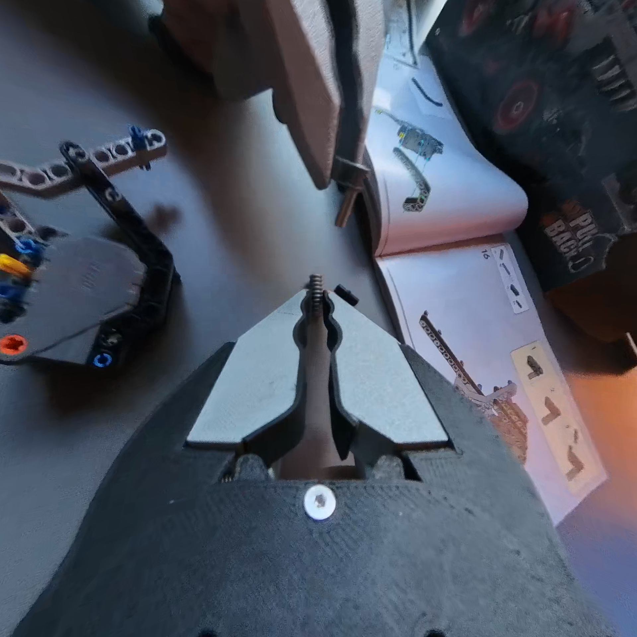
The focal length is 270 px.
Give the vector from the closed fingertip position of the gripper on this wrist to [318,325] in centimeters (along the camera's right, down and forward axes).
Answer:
(0.0, 1.8, 0.2)

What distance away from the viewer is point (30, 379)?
110 millimetres

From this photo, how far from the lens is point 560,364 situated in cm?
20.8

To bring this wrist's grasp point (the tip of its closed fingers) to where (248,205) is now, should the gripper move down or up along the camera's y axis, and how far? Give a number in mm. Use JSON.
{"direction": "up", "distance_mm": 53}

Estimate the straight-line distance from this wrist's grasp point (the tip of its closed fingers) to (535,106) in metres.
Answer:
0.216

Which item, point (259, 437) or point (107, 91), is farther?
point (107, 91)

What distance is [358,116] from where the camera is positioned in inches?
3.93

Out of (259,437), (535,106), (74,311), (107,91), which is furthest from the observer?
(535,106)

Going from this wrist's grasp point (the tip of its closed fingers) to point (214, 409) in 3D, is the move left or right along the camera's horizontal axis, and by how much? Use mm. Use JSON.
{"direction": "left", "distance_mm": 28}

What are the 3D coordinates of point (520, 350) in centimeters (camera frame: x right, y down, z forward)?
(14.9, 2.4, 19.7)

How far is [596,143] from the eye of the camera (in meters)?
0.173

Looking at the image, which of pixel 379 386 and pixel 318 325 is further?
pixel 318 325

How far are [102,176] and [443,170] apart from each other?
0.617ft

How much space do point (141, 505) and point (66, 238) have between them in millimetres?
96

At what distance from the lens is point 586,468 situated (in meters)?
0.191

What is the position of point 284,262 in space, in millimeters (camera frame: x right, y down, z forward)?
(-20, -33, 157)

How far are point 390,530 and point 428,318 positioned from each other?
0.147 metres

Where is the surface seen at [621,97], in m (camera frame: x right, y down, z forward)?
(0.180, -0.131, 0.159)

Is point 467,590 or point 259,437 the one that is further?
point 259,437

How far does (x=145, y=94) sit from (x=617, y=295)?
349 mm

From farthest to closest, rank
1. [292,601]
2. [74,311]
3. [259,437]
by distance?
[74,311] > [259,437] > [292,601]

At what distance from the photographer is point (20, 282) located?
0.094 metres

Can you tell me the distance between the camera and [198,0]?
0.120 m

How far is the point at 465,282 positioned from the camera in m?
0.193

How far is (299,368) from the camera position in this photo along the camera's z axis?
0.086 metres

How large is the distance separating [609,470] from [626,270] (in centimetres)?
14.7

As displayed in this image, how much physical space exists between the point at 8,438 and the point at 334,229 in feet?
0.596
